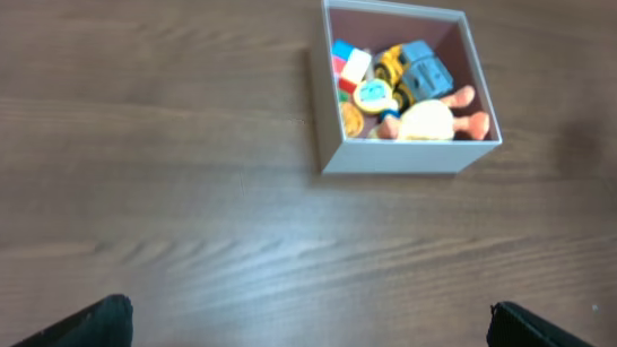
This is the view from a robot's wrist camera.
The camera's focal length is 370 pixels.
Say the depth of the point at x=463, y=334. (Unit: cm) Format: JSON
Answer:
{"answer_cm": 41.1}
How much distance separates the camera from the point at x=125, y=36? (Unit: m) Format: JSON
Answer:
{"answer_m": 0.457}
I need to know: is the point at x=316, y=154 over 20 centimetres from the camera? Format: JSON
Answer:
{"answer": true}
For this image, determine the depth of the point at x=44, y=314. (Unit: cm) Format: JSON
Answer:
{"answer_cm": 33.2}
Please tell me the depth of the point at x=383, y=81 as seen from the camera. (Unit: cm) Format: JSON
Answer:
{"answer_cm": 48.8}
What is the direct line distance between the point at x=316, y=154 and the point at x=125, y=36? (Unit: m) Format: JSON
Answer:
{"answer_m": 0.276}
